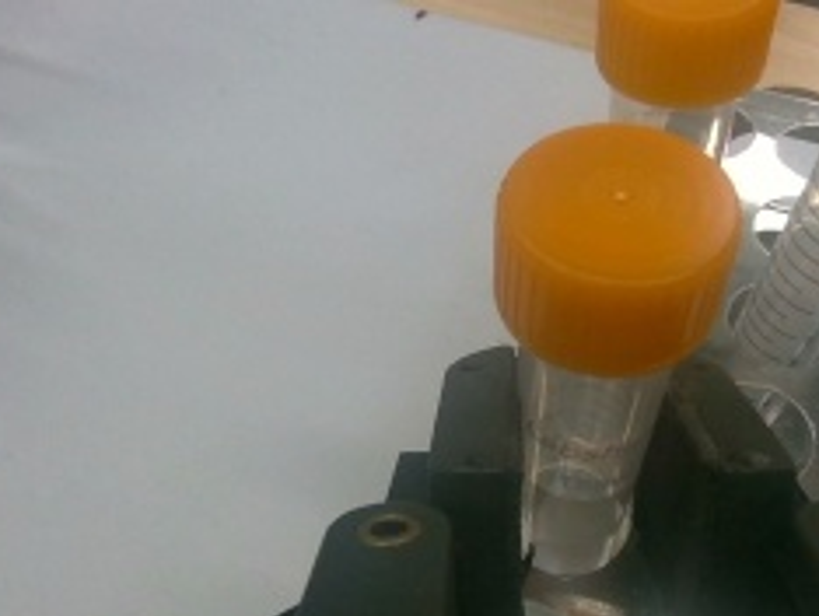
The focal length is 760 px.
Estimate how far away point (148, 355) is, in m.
0.214
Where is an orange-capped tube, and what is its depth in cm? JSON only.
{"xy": [621, 211], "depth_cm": 5.7}
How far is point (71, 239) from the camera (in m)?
0.235
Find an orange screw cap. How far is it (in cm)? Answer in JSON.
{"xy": [680, 47], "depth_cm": 8.3}
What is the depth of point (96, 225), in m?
0.238
